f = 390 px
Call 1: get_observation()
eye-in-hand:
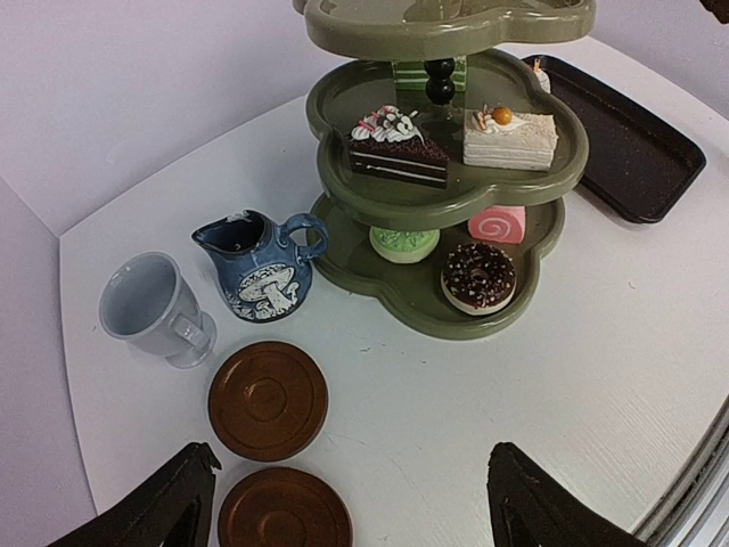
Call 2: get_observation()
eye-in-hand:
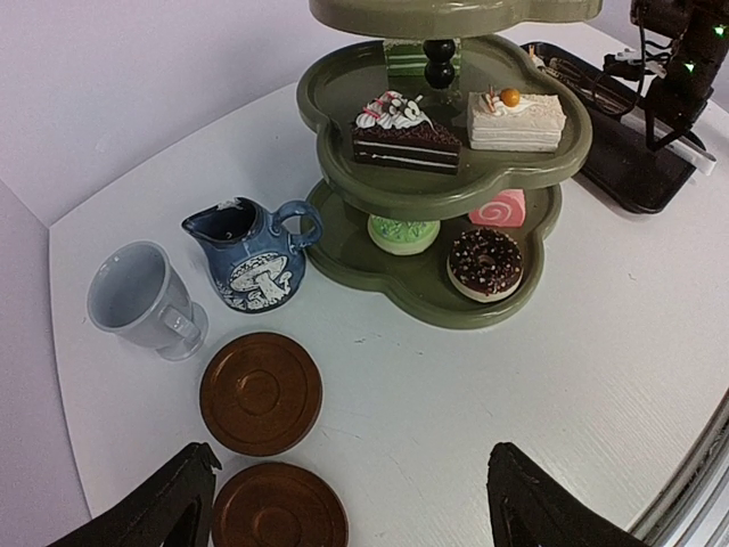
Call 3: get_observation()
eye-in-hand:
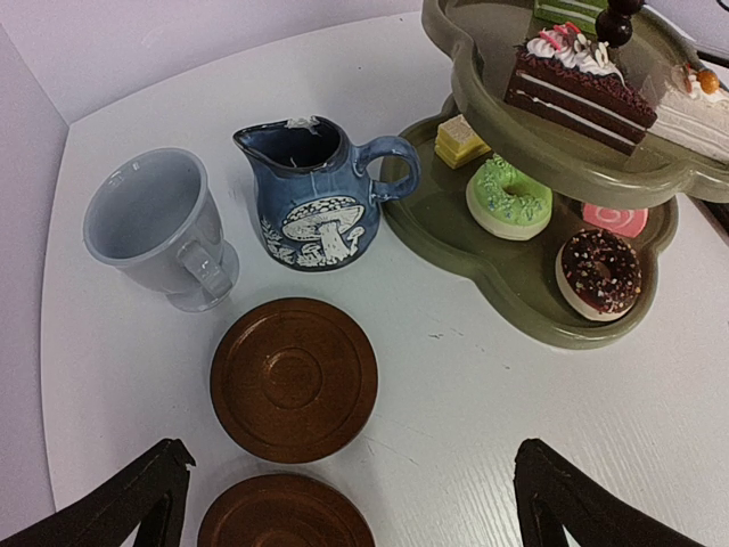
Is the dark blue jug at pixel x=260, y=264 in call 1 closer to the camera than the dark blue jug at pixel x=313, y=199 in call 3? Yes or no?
no

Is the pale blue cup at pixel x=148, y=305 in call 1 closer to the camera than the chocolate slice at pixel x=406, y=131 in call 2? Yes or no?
no

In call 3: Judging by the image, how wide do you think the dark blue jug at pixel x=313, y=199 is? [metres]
about 0.11 m

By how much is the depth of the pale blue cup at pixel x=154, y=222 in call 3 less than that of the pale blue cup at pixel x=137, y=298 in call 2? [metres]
0.07 m

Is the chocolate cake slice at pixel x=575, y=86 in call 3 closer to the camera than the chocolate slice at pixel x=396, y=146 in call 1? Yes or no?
yes

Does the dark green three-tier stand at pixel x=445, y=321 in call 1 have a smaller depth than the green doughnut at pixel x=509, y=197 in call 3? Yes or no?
no

